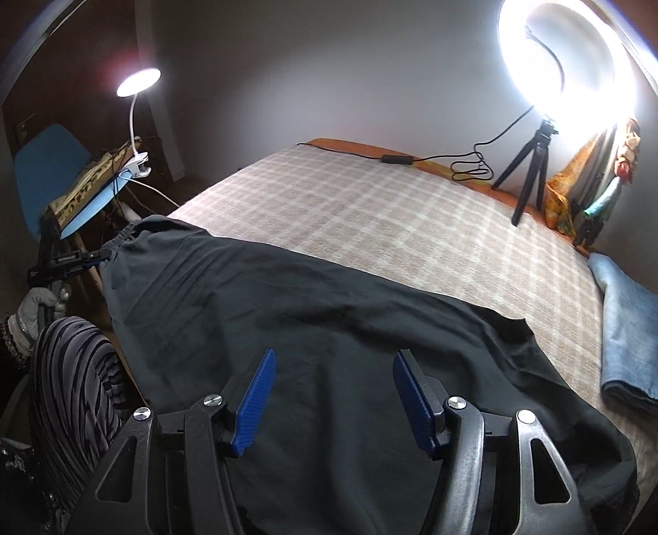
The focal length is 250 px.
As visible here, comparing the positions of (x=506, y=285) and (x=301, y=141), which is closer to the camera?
(x=506, y=285)

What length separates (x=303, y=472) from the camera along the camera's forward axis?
0.480 feet

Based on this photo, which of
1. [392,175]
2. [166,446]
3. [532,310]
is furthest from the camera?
[392,175]

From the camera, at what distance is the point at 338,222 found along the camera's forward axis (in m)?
0.344

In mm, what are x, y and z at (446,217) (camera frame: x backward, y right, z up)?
(-346, 180, 91)

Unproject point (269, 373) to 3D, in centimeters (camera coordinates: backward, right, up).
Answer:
(-10.2, -2.5, -4.1)

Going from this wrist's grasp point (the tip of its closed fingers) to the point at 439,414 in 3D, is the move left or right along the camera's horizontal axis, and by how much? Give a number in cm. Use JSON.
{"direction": "right", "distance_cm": 3.5}

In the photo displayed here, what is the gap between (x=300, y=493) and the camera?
0.135 meters

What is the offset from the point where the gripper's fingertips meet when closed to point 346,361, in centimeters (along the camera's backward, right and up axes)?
(-7.5, 1.5, -3.5)

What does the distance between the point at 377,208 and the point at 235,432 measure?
1.143 ft

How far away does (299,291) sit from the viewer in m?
0.258

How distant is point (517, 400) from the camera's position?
0.516 feet

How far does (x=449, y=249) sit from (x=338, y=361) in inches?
8.19

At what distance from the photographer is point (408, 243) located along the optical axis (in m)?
0.311

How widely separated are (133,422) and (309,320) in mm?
185

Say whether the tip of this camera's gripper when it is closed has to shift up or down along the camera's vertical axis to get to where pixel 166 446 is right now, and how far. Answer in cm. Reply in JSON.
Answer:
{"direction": "down", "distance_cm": 2.0}

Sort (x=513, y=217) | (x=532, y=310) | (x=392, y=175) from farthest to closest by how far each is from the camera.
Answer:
(x=392, y=175) → (x=513, y=217) → (x=532, y=310)

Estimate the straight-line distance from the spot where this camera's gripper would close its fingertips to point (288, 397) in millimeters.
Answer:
89

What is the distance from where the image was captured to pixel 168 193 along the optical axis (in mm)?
1230

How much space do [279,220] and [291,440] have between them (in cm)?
28.6

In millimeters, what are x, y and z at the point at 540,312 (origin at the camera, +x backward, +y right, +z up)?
(-228, 264, -44)

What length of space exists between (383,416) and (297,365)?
0.082m

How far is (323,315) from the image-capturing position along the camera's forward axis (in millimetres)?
237

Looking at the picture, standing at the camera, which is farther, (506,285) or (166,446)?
(506,285)

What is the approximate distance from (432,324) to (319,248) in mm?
162

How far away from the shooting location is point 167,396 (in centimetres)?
18.2

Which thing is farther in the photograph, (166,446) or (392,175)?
(392,175)
